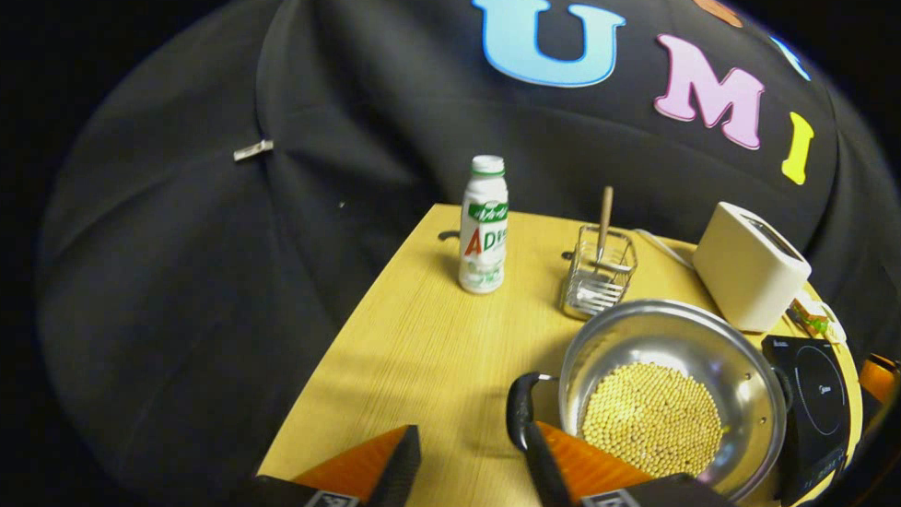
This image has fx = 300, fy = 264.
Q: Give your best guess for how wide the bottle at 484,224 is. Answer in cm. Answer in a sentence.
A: Width-wise, the bottle at 484,224 comes in at 5.4 centimetres.
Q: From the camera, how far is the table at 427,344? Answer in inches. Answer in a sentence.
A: The table at 427,344 sits 13.1 inches from the camera.
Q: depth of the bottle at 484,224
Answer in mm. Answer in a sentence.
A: The estimated depth of the bottle at 484,224 from the camera is 332 millimetres.
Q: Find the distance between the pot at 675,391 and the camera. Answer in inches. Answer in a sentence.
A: Measured from the camera, the pot at 675,391 is 11.0 inches away.
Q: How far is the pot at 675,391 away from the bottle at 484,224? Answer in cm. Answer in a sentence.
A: Taking depth into account, the pot at 675,391 and the bottle at 484,224 are 32.2 centimetres apart.
